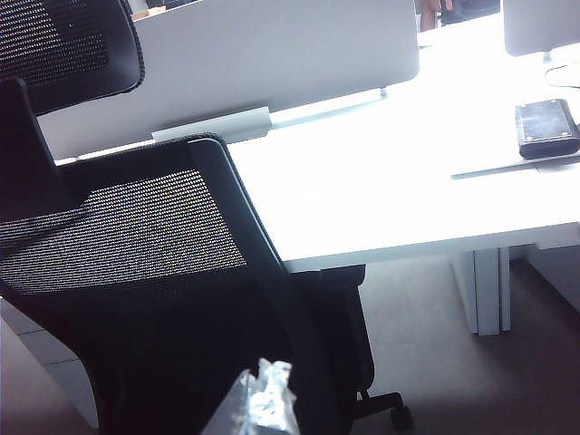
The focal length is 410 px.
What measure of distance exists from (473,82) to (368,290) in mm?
816

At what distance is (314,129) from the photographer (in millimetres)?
1070

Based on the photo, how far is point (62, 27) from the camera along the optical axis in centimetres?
41.8

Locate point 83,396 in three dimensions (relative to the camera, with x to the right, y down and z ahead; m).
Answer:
(-0.651, 0.555, 1.273)

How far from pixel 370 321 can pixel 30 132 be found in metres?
1.219

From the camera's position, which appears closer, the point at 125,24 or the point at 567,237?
the point at 125,24

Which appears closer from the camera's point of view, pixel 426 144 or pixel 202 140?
pixel 202 140

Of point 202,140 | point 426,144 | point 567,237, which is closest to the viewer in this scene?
point 202,140

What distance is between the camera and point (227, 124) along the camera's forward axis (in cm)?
117.4

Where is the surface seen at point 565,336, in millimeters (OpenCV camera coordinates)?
(771, 344, 1181)

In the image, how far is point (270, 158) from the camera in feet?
3.184

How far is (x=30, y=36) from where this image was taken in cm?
42.0

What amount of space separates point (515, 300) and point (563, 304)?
0.433ft

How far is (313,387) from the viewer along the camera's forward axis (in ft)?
2.234

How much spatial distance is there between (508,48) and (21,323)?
144.3cm

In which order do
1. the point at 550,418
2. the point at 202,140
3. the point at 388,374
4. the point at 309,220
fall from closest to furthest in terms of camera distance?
the point at 202,140, the point at 309,220, the point at 550,418, the point at 388,374

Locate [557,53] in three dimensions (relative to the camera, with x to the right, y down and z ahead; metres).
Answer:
(0.671, -0.415, 1.054)

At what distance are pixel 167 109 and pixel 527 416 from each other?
1.273m

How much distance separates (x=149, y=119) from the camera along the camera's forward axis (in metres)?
1.257

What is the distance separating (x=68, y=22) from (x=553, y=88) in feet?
2.957

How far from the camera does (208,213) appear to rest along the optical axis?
1.617ft

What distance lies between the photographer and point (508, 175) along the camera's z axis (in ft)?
2.080

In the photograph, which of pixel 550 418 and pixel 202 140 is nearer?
pixel 202 140
